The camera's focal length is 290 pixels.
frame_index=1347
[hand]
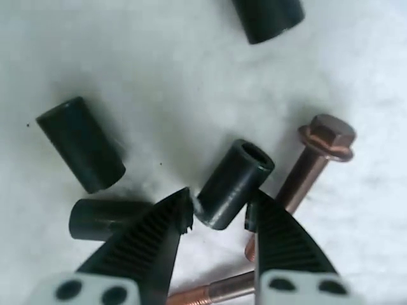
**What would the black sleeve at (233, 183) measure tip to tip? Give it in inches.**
1.6 inches.

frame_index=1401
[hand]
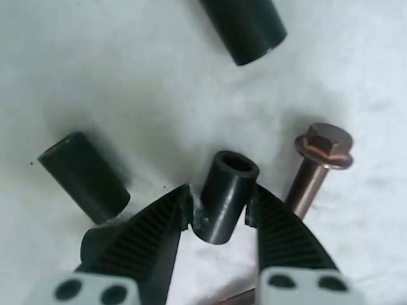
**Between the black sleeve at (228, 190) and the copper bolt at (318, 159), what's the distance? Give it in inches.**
1.5 inches.

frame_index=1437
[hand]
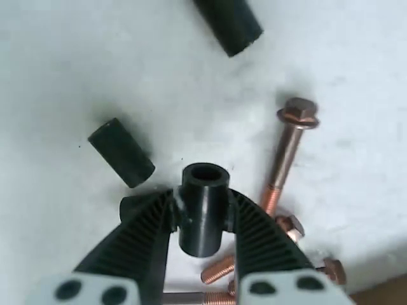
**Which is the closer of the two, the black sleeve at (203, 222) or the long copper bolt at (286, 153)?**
The black sleeve.

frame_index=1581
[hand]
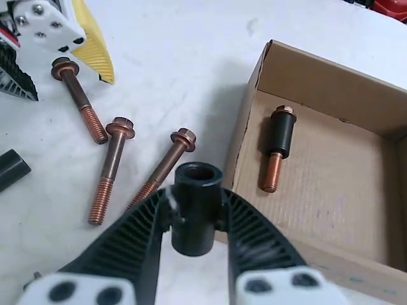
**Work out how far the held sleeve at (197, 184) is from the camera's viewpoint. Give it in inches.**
4.4 inches.

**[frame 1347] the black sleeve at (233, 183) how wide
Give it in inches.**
0.8 inches.

